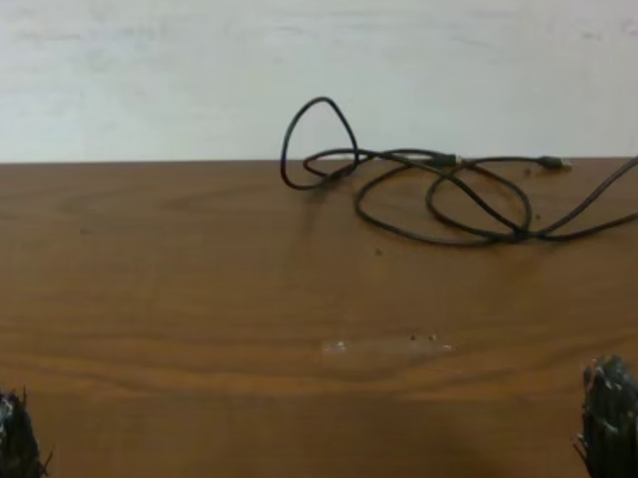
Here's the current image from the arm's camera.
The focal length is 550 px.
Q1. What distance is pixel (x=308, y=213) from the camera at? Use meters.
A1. 0.508 m

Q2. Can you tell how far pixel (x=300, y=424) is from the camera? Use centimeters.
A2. 30.3 cm

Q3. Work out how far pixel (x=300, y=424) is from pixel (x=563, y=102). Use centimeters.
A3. 44.8 cm

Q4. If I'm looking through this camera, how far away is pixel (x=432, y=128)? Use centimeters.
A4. 59.0 cm

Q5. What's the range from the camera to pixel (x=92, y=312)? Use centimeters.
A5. 38.7 cm

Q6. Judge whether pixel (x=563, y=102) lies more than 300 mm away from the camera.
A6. yep

